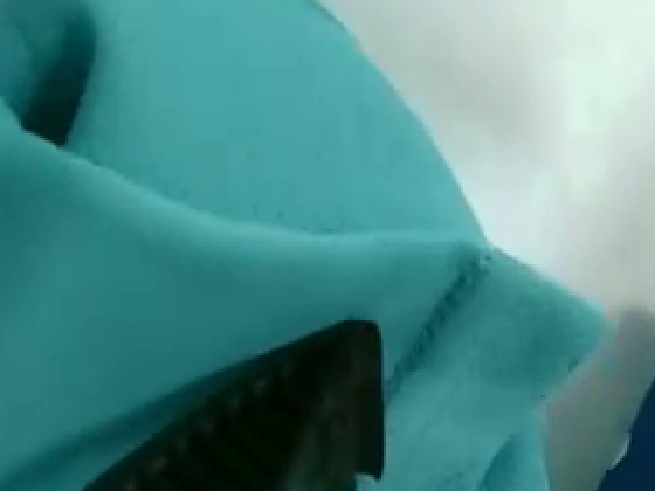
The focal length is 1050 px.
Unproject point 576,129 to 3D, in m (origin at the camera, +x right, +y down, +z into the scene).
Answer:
(0.037, -0.017, 0.153)

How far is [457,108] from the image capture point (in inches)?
5.99

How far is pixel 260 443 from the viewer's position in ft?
0.363

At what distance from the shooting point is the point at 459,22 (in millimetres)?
151

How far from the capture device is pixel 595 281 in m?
0.156

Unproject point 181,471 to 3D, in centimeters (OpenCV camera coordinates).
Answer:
(-1.4, 2.2, 10.5)

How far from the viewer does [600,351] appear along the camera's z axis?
0.518ft

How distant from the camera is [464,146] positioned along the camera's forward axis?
6.02 inches

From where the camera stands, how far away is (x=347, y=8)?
0.492 feet

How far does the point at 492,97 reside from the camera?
152mm

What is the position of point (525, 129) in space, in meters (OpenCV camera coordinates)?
(0.029, -0.017, 0.153)

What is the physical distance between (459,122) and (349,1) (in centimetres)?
2.4

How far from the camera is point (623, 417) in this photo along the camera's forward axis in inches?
6.25
